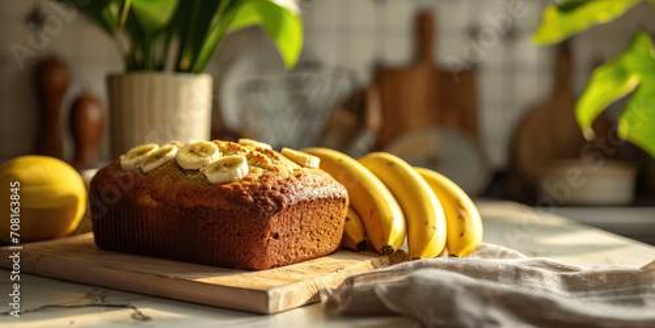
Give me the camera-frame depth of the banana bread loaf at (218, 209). ~771 millimetres
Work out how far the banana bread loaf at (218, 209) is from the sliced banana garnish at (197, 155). ~57 millimetres
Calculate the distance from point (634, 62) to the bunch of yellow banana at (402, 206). ~229 millimetres
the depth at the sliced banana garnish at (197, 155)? ~803 millimetres
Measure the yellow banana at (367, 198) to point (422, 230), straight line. ~59 millimetres
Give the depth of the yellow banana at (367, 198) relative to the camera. ~849 millimetres
